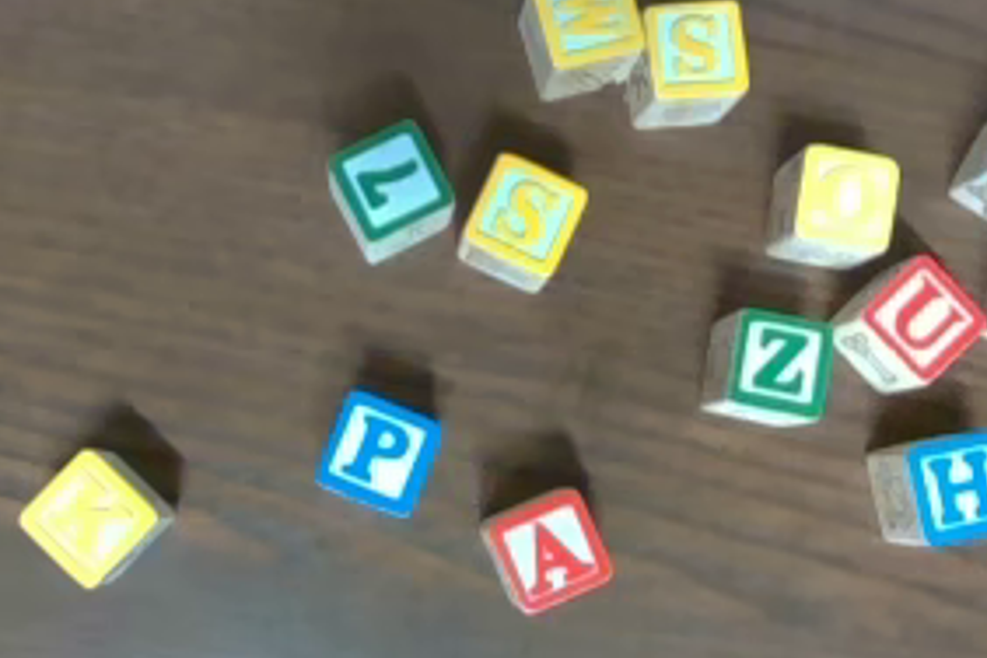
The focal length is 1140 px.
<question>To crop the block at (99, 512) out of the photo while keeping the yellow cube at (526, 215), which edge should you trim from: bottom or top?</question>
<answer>bottom</answer>
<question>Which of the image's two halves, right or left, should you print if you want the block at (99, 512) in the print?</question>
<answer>left</answer>
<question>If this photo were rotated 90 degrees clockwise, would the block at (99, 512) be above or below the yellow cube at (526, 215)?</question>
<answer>above</answer>
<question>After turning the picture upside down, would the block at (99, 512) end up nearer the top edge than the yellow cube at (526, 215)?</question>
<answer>yes</answer>
